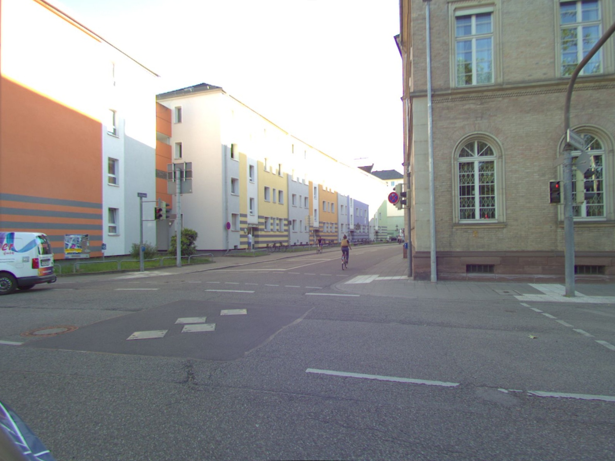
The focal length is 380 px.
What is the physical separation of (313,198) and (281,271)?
98.4ft

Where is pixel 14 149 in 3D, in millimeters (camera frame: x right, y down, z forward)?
(-12470, -3357, 16549)

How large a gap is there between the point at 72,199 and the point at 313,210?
30.8m

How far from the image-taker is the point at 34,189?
1745 cm

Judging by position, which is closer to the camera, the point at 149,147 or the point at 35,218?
the point at 35,218

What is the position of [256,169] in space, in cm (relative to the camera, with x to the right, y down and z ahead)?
(-449, -530, 3433)

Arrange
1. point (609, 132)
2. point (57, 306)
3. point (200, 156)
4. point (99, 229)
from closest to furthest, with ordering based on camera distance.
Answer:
point (57, 306) < point (609, 132) < point (99, 229) < point (200, 156)

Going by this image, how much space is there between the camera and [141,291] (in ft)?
37.0

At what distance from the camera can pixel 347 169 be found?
198 feet

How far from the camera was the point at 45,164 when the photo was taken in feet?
59.0

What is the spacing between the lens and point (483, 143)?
12.7 metres

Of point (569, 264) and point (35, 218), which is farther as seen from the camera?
point (35, 218)

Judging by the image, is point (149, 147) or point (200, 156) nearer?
point (149, 147)

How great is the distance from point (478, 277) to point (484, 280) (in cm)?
17

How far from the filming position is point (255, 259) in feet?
92.9

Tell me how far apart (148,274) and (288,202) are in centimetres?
2427

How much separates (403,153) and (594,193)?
51.7 feet

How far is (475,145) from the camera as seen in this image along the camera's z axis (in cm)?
1218

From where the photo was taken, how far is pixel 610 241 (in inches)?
435

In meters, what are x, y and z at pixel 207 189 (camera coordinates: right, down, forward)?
(-7.56, -3.00, 29.11)

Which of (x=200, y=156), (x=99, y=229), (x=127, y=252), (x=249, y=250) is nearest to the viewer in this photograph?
(x=99, y=229)

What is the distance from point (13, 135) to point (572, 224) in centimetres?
2072

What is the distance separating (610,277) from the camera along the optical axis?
10.9 m
